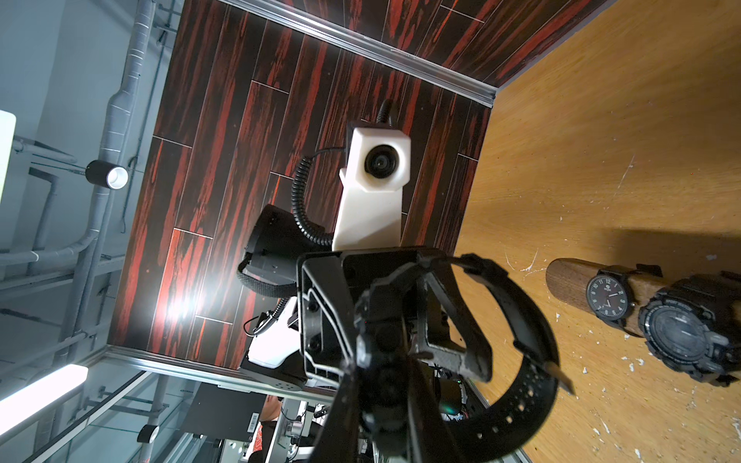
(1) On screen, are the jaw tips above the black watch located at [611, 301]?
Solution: No
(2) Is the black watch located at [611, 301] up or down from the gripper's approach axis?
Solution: Down
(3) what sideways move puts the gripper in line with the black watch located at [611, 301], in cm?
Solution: Right: 22.1 centimeters
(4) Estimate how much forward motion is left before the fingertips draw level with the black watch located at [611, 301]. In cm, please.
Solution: About 13.0 centimeters
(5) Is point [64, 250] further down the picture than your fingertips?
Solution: No
